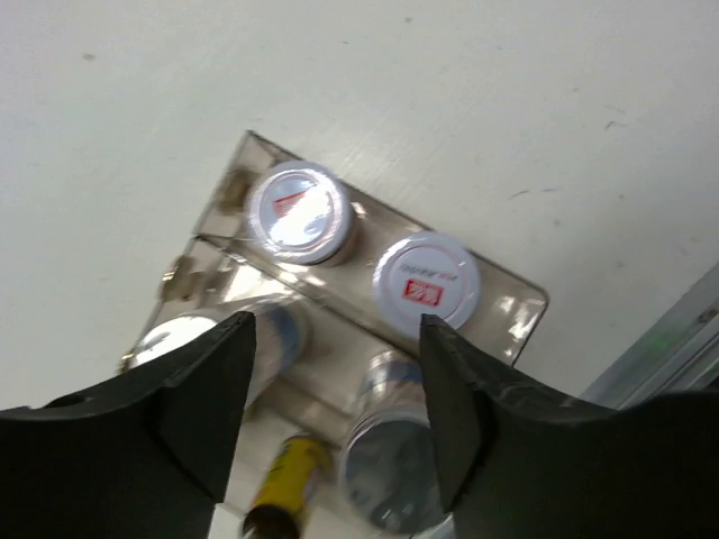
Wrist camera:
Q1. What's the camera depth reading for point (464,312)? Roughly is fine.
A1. Looks like 25 cm.

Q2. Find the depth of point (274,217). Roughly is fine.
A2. It's 26 cm away.

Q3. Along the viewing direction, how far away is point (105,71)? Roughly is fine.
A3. Roughly 37 cm.

